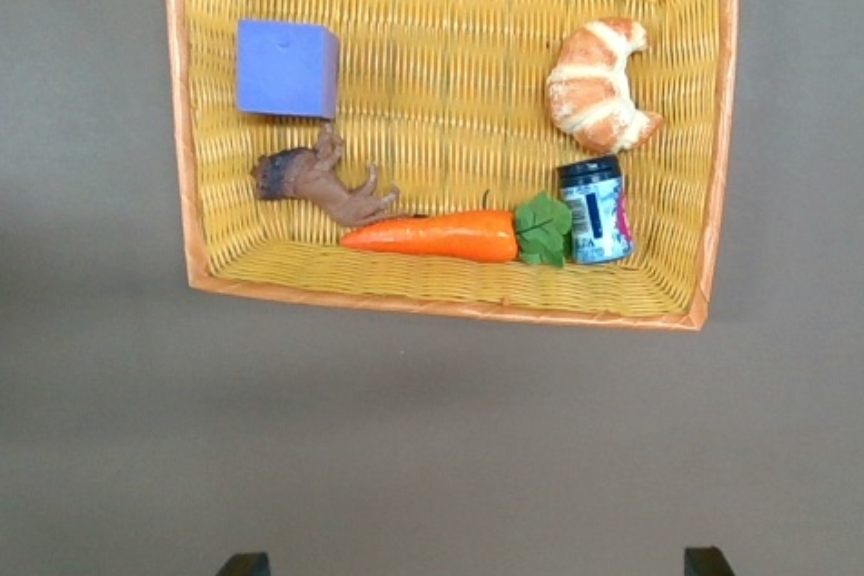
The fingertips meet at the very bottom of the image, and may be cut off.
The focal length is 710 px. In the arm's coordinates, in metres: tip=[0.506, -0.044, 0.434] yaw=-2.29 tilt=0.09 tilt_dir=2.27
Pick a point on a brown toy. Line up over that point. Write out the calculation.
Brown toy: at (302, 173)
Where the gripper would land: (514, 277)
Offset right in the image ~ -0.162 m
Offset up in the image ~ 0.082 m
Image right, in the arm's axes = (cos(yaw), sin(yaw)) = (cos(-2.29), sin(-2.29)) = (-0.659, -0.752)
Image up, in the arm's axes = (-sin(yaw), cos(yaw)) = (0.752, -0.659)
Move = offset right * image right + offset up * image up = -0.162 * (-0.659, -0.752) + 0.082 * (0.752, -0.659) = (0.168, 0.068) m
Target = tip + move = (0.506, -0.044) + (0.168, 0.068) = (0.674, 0.024) m
Distance to move = sqrt(0.168**2 + 0.068**2) = 0.181 m
Lined up to begin with (within 0.02 m)? 0.181 >= 0.02, so no
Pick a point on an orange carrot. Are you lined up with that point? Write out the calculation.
Orange carrot: at (480, 237)
Where the gripper would land: (514, 277)
Offset right in the image ~ -0.027 m
Offset up in the image ~ 0.032 m
Image right, in the arm's axes = (cos(yaw), sin(yaw)) = (cos(-2.29), sin(-2.29)) = (-0.659, -0.752)
Image up, in the arm's axes = (-sin(yaw), cos(yaw)) = (0.752, -0.659)
Move = offset right * image right + offset up * image up = -0.027 * (-0.659, -0.752) + 0.032 * (0.752, -0.659) = (0.042, -0.001) m
Target = tip + move = (0.506, -0.044) + (0.042, -0.001) = (0.548, -0.045) m
Distance to move = sqrt(0.042**2 + (-0.001)**2) = 0.042 m
Lined up (within 0.02 m)? 0.042 >= 0.02, so no
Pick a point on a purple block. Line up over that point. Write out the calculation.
Purple block: at (287, 60)
Where the gripper would land: (514, 277)
Offset right in the image ~ -0.157 m
Offset up in the image ~ 0.159 m
Image right, in the arm's axes = (cos(yaw), sin(yaw)) = (cos(-2.29), sin(-2.29)) = (-0.659, -0.752)
Image up, in the arm's axes = (-sin(yaw), cos(yaw)) = (0.752, -0.659)
Move = offset right * image right + offset up * image up = -0.157 * (-0.659, -0.752) + 0.159 * (0.752, -0.659) = (0.223, 0.013) m
Target = tip + move = (0.506, -0.044) + (0.223, 0.013) = (0.729, -0.031) m
Distance to move = sqrt(0.223**2 + 0.013**2) = 0.223 m
Lined up to begin with (within 0.02 m)? 0.223 >= 0.02, so no
